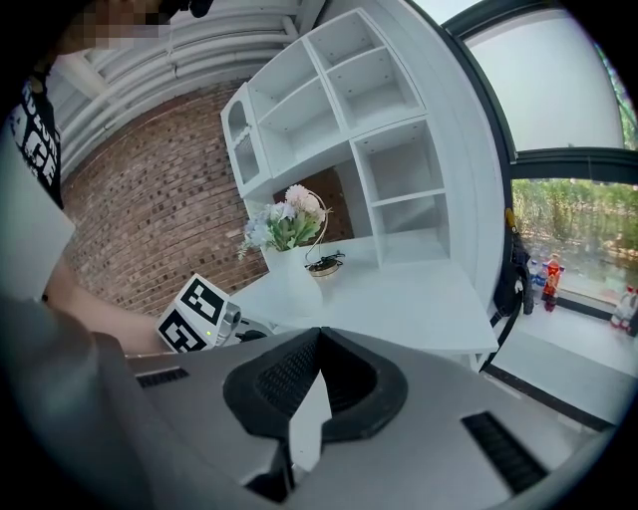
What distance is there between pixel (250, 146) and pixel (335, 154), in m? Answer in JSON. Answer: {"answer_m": 0.496}
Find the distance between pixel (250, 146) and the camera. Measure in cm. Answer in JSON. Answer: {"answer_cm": 70.1}
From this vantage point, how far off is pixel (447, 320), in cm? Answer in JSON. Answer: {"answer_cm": 25.5}
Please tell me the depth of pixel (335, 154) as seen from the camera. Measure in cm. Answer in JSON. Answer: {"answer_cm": 60.7}
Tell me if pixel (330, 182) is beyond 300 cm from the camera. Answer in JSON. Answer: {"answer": false}
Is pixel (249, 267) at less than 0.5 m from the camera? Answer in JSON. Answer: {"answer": false}
